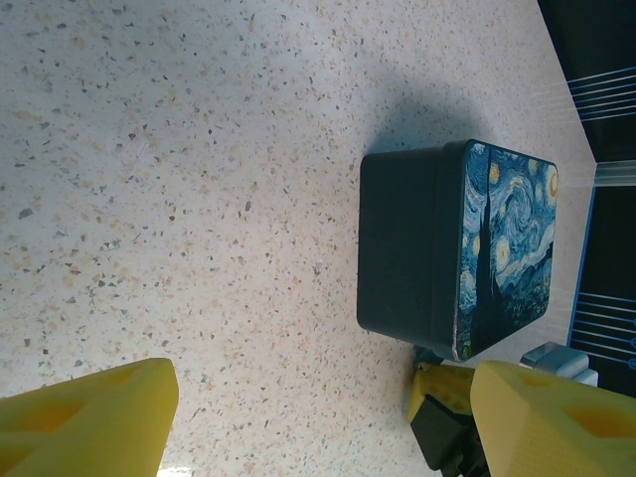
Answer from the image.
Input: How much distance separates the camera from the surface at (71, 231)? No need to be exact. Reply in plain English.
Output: Roughly 0.15 m from the viewpoint.
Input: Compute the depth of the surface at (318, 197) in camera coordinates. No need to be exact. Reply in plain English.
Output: The depth is 0.24 m.
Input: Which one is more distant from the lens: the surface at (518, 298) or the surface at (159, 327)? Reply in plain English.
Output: I'd go with the surface at (518, 298).
